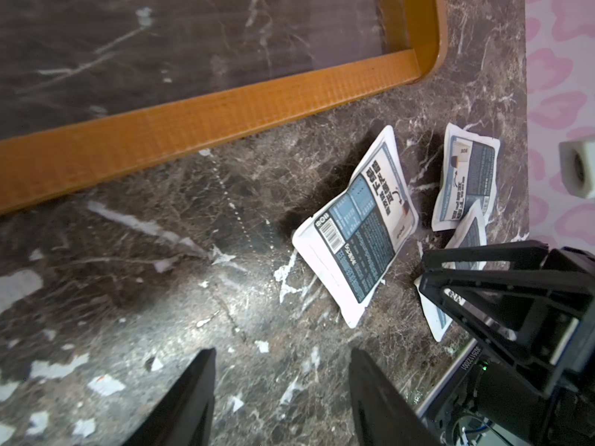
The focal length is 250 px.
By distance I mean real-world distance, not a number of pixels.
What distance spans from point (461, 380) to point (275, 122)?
362 millimetres

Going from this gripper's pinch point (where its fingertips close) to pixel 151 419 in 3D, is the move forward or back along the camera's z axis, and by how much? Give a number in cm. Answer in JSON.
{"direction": "back", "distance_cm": 3.8}

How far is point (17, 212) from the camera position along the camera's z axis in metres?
0.094

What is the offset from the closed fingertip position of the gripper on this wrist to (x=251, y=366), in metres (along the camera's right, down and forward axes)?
(-0.024, 0.036, 0.064)

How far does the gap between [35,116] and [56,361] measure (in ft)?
0.321

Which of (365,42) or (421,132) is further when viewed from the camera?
(421,132)

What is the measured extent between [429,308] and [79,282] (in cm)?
29.1

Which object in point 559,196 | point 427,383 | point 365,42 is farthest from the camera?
point 559,196

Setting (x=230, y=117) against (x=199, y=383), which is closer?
(x=199, y=383)

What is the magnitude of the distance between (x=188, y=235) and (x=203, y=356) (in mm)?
67

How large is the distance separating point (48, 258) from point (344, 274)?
0.536 ft

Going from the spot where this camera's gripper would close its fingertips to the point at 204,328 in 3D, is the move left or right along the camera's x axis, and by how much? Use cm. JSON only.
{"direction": "left", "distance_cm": 4.8}

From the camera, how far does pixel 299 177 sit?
16.8 cm

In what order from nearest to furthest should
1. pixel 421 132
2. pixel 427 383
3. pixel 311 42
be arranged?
pixel 311 42
pixel 421 132
pixel 427 383

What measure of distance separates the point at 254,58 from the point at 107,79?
0.246 feet

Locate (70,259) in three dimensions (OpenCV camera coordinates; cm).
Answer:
(-10.0, 1.5, 10.4)

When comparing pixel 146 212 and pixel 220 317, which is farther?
pixel 220 317

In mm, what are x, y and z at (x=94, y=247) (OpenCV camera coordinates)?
(-93, 11, 109)

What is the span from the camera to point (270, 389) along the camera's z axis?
0.555ft

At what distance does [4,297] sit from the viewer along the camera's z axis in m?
0.093

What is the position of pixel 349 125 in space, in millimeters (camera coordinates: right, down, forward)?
(38, -68, 189)

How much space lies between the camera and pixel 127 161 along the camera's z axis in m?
0.093

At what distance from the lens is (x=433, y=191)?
0.263 meters

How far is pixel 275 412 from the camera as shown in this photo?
173mm

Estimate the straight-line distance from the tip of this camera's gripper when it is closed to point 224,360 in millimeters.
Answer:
71

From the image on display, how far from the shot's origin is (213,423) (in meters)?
0.080

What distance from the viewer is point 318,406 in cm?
19.5
